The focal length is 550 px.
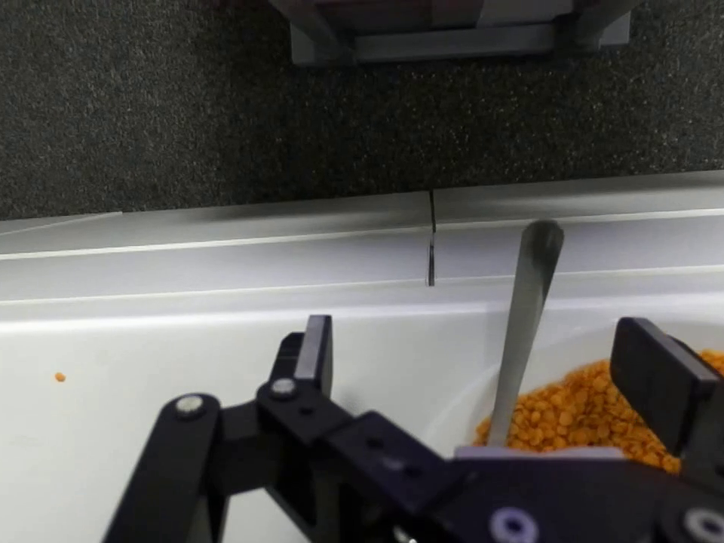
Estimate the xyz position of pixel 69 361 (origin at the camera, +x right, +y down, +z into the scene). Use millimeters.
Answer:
(-122, 38, 231)

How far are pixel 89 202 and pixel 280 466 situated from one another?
1183 mm

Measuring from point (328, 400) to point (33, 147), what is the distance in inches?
49.19

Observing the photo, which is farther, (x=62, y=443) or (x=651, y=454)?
(x=62, y=443)

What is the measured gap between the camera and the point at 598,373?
19.7cm

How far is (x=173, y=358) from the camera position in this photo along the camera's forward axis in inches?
8.82

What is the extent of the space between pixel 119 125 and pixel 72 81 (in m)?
0.12

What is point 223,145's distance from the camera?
1.08 metres

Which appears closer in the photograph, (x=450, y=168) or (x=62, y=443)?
(x=62, y=443)

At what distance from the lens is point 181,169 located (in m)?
1.11

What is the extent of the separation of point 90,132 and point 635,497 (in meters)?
1.22

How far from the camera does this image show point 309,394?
112mm

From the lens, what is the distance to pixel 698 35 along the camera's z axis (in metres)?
0.94

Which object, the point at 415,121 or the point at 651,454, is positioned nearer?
the point at 651,454

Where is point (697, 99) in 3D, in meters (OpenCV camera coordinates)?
(0.604, -0.310, 0.965)

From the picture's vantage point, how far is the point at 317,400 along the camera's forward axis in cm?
11.0

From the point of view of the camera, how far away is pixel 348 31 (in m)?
0.94

